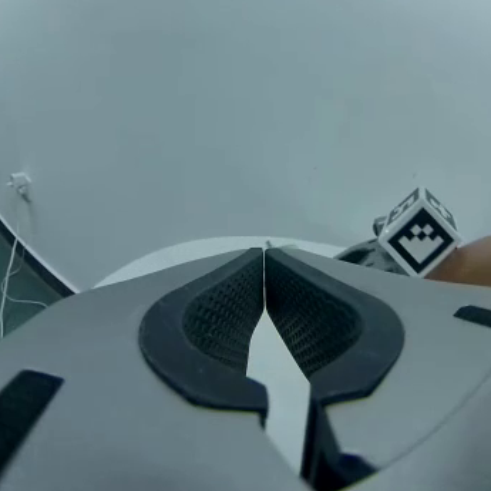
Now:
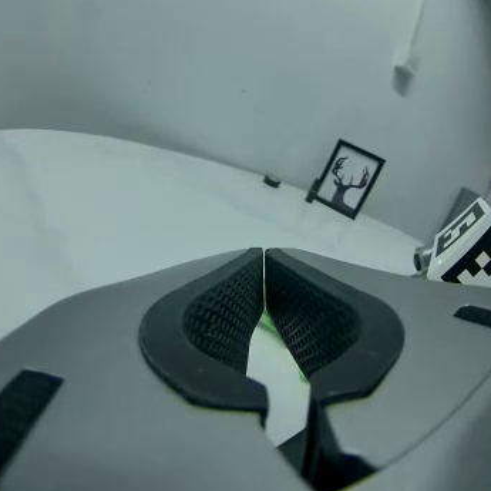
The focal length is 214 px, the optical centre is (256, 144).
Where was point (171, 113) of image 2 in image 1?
[341, 203]
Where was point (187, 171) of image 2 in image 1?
hidden
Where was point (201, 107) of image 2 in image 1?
[373, 196]
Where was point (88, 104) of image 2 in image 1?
[247, 192]
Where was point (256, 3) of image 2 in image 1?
[425, 78]
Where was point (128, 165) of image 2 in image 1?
hidden
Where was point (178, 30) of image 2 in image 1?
[350, 112]
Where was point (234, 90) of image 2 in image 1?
[406, 176]
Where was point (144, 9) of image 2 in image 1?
[311, 88]
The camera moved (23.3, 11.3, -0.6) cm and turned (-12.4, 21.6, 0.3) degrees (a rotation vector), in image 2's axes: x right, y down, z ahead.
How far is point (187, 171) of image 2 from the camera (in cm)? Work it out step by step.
In image 1: hidden, so can't triangulate
Estimated depth ~ 46.5 cm
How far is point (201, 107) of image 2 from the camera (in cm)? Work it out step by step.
In image 1: (373, 196)
Lens distortion: too large to triangulate
Estimated depth ~ 56.5 cm
